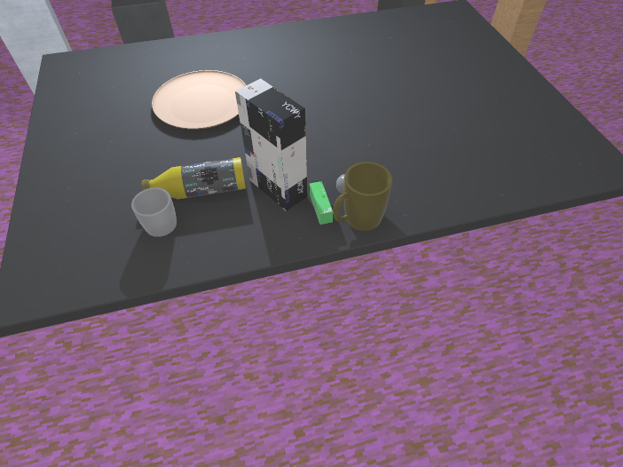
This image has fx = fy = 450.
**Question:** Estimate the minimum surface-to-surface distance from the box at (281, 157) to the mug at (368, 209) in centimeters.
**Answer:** About 7.8 cm.

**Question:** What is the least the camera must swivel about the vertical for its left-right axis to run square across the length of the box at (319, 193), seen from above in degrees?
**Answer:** About 14°.

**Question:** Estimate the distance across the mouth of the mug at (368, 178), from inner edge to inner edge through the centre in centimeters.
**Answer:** About 7.3 cm.

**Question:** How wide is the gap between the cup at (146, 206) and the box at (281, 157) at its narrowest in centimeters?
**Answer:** About 15.8 cm.

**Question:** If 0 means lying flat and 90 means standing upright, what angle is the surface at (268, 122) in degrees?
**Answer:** About 90°.

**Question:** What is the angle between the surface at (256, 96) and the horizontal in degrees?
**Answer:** About 0°.

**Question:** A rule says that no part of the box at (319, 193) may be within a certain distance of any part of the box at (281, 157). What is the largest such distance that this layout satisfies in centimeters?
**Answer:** About 0.6 cm.

